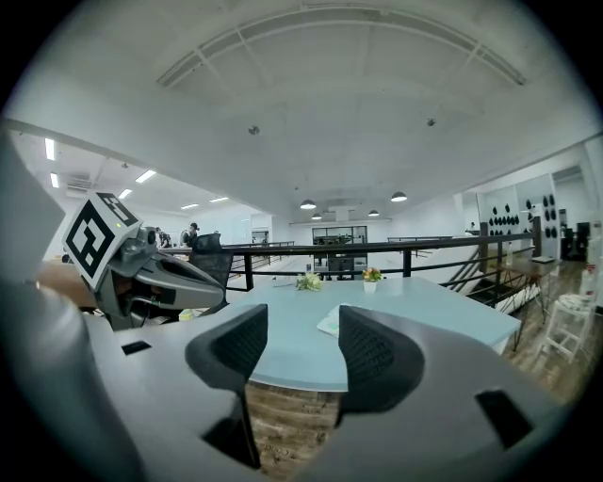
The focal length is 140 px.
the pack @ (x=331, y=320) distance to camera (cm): 42
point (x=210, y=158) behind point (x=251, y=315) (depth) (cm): 223
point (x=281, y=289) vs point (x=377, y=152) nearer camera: point (x=281, y=289)
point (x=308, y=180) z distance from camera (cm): 467
